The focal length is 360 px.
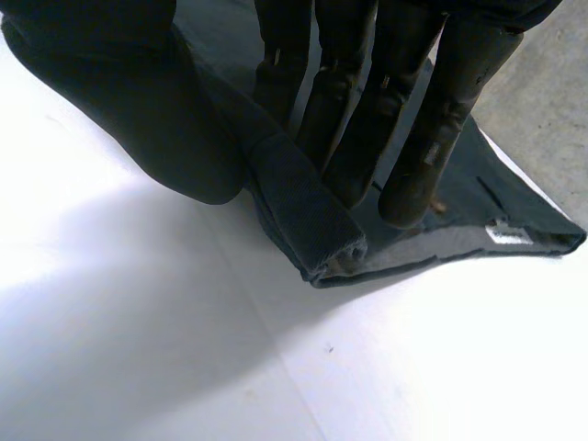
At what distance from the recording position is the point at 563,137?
1.640 ft

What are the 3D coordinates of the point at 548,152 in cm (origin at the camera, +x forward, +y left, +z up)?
(51.6, -37.0, 9.3)

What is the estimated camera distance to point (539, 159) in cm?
52.4

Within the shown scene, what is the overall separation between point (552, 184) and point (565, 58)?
17.1cm

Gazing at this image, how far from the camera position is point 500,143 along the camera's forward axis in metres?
0.556

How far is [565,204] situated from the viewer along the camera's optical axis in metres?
0.509

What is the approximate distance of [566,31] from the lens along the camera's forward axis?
0.481 m

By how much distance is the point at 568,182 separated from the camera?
1.654ft

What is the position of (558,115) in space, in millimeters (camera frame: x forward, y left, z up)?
(500, -374, 143)

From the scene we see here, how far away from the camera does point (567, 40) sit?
482 mm

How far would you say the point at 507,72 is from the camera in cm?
53.5

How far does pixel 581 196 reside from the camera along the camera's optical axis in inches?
19.51

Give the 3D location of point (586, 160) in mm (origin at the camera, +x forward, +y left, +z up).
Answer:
(486, -401, 78)
